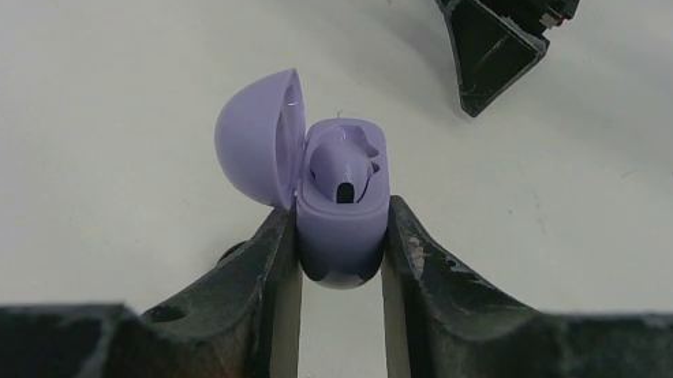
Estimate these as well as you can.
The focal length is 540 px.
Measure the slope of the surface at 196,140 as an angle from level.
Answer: 0°
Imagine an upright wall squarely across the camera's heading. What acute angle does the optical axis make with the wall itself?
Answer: 26°
